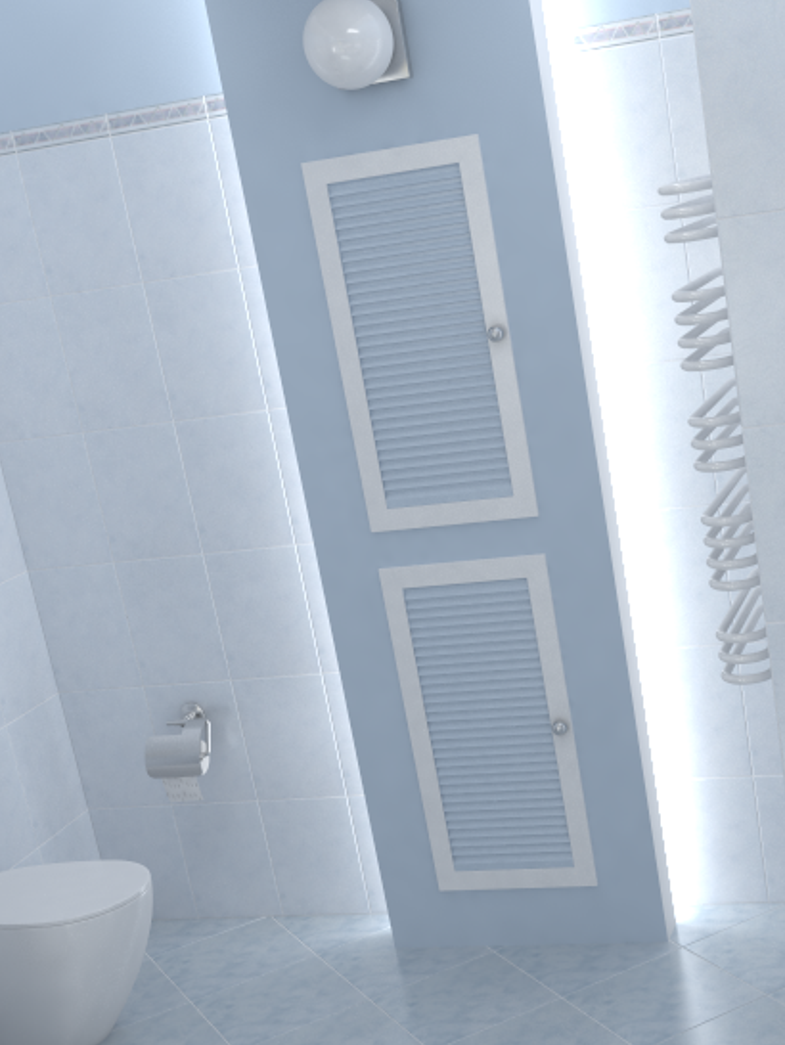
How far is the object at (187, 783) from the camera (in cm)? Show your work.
Opposite edges: (202, 742), (189, 802)
Physical span ~ 15.7 cm
Span in the image = sqrt((202 - 189)**2 + (802 - 742)**2) = 61 px
Focal length ~ 1700 px
Depth = focal length * physical span / span in the image = 1700 * 15.7 / 61 = 437.5 cm
